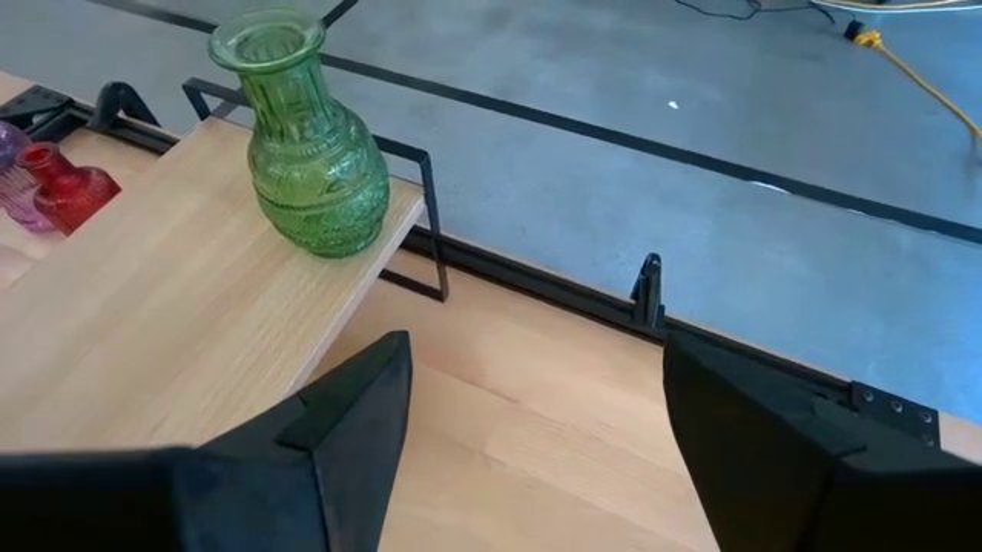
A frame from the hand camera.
Question: What planar move lines the claw up with the green vase at <318, 169>, no forward motion, in inches?
Answer: 3.8 to the left, 0.6 up

Question: How far in front of the end effector tip, along its axis, is the green vase at <318, 169>, in inches?
Answer: 6.2

